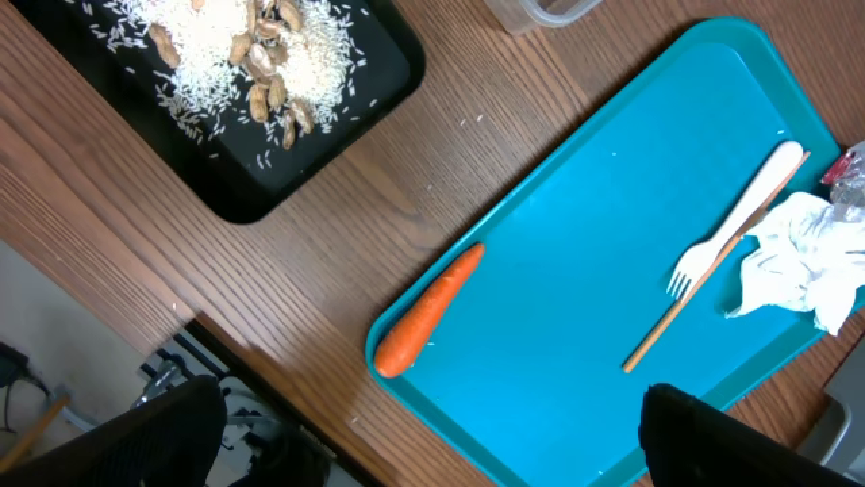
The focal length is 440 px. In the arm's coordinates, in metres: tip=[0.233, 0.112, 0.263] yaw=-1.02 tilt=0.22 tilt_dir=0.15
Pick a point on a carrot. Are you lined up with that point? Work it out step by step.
Carrot: at (400, 346)
Where the gripper would land: (404, 202)
Offset right in the picture ≈ -0.004 m
Offset up in the picture ≈ -0.115 m
Picture right, in the arm's axes = (cos(yaw), sin(yaw)) = (cos(-1.02), sin(-1.02)) = (0.523, -0.852)
Picture up, in the arm's axes = (-sin(yaw), cos(yaw)) = (0.852, 0.523)
Move = offset right · picture right + offset up · picture up = -0.004 · (0.523, -0.852) + (-0.115) · (0.852, 0.523) = (-0.100, -0.057) m
New position = tip + move = (0.233, 0.112) + (-0.100, -0.057) = (0.133, 0.055) m
Distance to move = √((-0.100)² + (-0.057)²) = 0.115 m
Lined up (within 0.02 m)? 0.115 ≥ 0.02, so no
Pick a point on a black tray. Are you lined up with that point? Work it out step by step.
Black tray: at (241, 188)
Where the gripper would land: (404, 202)
Offset right in the picture ≈ -0.127 m
Offset up in the picture ≈ 0.011 m
Picture right, in the arm's axes = (cos(yaw), sin(yaw)) = (cos(-1.02), sin(-1.02)) = (0.523, -0.852)
Picture up, in the arm's axes = (-sin(yaw), cos(yaw)) = (0.852, 0.523)
Move = offset right · picture right + offset up · picture up = -0.127 · (0.523, -0.852) + 0.011 · (0.852, 0.523) = (-0.057, 0.114) m
New position = tip + move = (0.233, 0.112) + (-0.057, 0.114) = (0.176, 0.226) m
Distance to move = √((-0.057)² + 0.114²) = 0.127 m
Lined up (within 0.02 m)? 0.127 ≥ 0.02, so no
